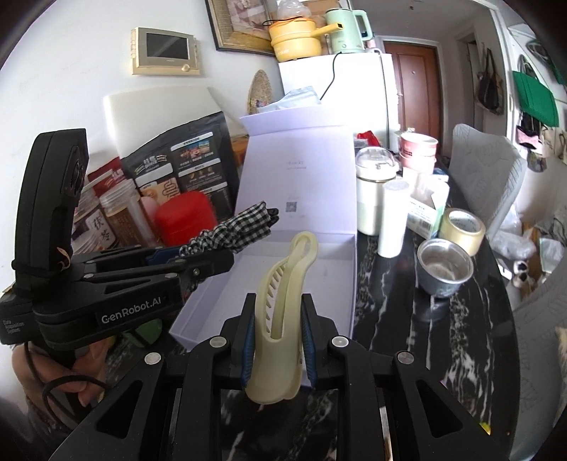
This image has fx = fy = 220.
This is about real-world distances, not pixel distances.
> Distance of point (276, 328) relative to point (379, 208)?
32.6 centimetres
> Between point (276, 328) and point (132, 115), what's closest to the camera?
Point (276, 328)
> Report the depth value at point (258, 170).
41.1 centimetres
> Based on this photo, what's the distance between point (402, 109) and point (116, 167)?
385.5 centimetres
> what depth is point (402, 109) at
264.8 centimetres
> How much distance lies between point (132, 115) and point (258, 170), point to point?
33.5 centimetres
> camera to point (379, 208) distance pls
35.2 centimetres
